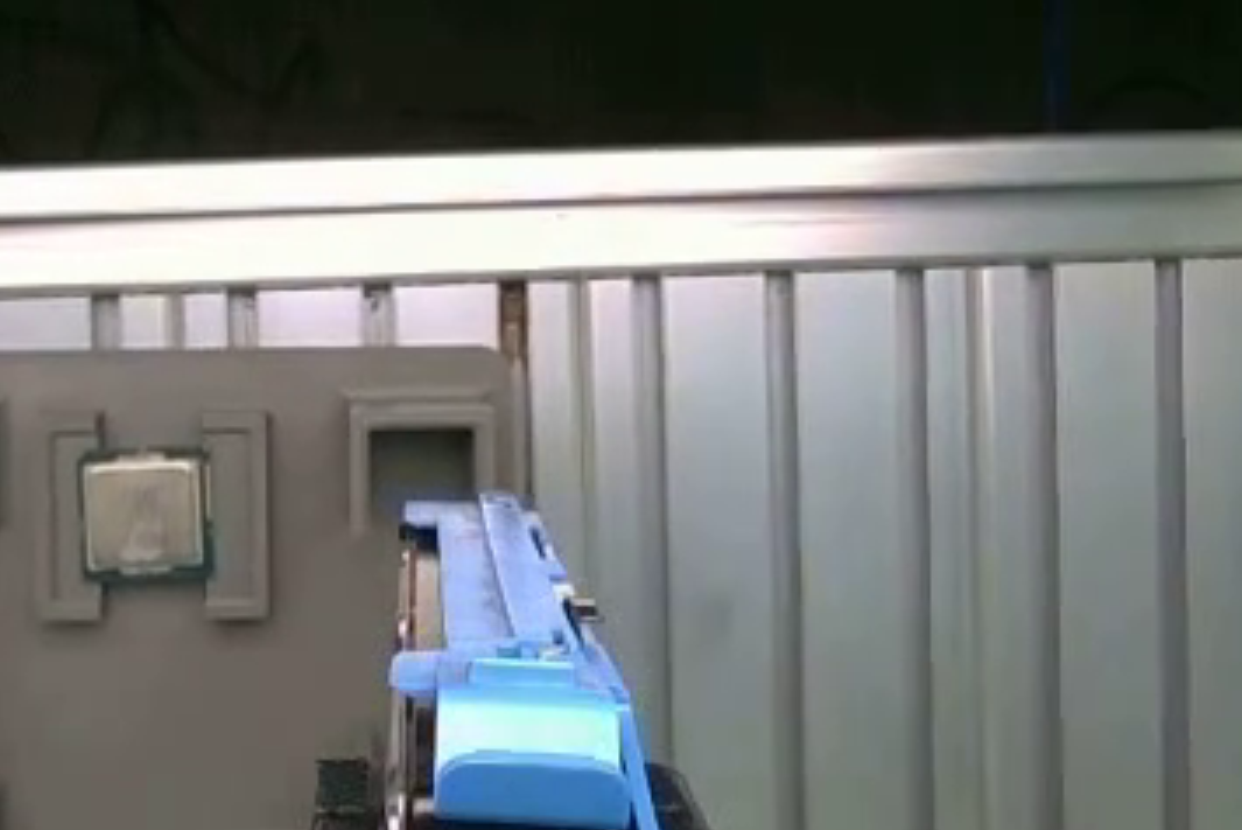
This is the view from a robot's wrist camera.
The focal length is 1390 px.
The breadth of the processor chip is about 3 centimeters.
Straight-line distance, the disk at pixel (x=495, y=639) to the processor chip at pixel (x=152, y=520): 24 centimeters.
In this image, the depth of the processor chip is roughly 39 centimeters.
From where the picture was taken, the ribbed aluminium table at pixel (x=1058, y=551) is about 42 centimeters away.
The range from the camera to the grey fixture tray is 39 centimeters.
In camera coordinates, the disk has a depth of 16 centimeters.
